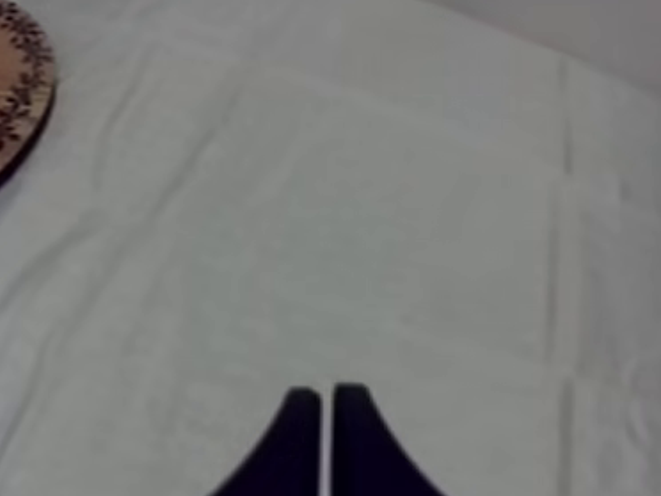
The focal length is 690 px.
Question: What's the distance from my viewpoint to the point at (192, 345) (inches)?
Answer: About 12.2 in.

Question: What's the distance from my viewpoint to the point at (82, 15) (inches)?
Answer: About 18.9 in.

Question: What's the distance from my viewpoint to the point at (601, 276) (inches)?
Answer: About 15.9 in.

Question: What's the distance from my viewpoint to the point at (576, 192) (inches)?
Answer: About 18.0 in.

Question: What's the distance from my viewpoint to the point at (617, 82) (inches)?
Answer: About 23.0 in.

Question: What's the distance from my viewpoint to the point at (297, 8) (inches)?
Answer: About 21.1 in.

